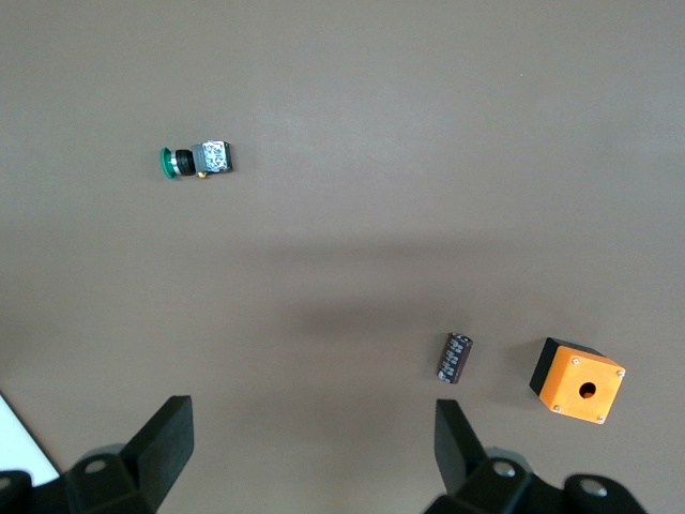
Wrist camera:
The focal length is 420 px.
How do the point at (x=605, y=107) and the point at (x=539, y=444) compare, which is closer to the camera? point at (x=605, y=107)
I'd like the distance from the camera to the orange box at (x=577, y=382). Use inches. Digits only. 19.9
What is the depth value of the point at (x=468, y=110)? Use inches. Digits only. 20.0
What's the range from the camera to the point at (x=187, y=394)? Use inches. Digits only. 22.7
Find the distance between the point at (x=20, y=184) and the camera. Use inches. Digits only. 20.8
